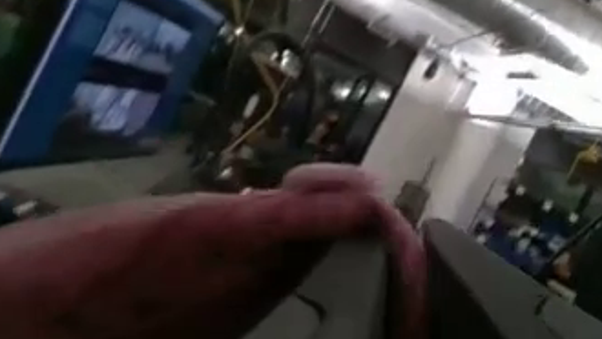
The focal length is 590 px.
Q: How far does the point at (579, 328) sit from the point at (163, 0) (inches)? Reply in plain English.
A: A string stretched from the point at (163, 0) to the point at (579, 328) would measure 47.7 inches.
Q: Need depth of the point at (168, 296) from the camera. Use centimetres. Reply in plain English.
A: The camera is separated from the point at (168, 296) by 10.4 centimetres.
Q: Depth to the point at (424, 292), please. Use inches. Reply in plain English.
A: From the lens, the point at (424, 292) is about 3.8 inches away.
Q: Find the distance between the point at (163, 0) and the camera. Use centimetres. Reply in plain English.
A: Measured from the camera, the point at (163, 0) is 118.3 centimetres away.
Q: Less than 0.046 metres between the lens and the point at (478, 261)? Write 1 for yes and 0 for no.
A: 0
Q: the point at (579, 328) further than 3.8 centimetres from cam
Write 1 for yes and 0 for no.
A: 1
